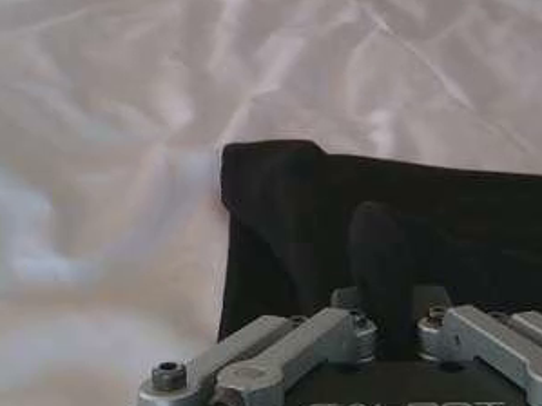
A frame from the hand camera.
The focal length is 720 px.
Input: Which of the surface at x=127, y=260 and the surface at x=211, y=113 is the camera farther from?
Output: The surface at x=211, y=113.
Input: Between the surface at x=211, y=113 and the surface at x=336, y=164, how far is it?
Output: ~0.157m.
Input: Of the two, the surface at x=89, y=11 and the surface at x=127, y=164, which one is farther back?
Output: The surface at x=89, y=11.
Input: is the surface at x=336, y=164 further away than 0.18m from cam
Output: Yes.
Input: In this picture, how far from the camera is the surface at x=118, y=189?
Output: ~0.386m.
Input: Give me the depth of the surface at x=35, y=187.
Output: ~0.354m.
